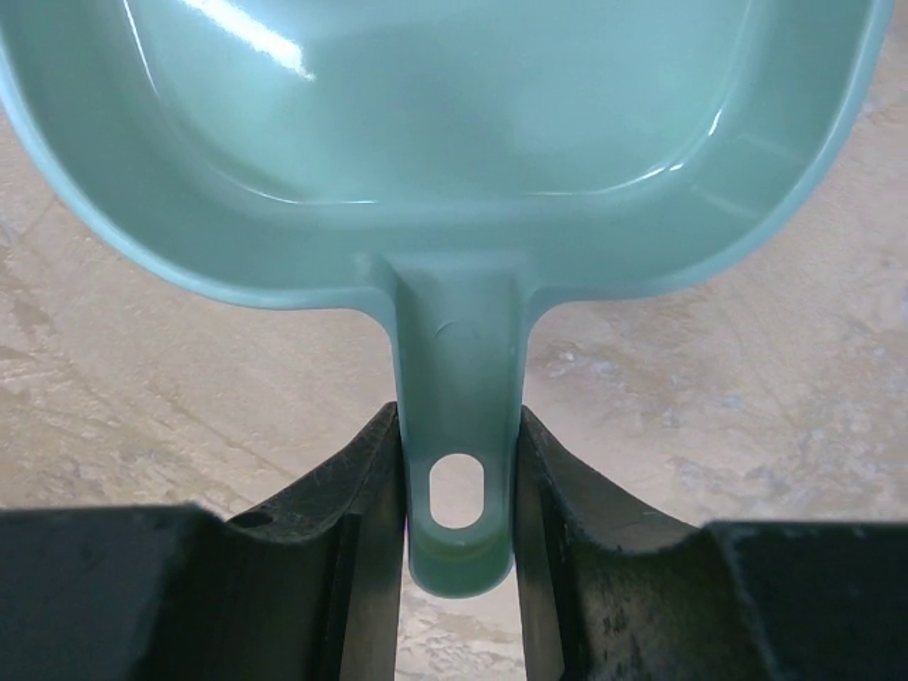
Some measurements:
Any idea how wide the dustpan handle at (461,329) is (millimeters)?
25 mm

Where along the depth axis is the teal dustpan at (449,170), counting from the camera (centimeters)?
12 cm

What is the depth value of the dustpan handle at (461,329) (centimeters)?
11 cm

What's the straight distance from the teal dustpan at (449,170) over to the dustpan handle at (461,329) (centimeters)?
4 cm

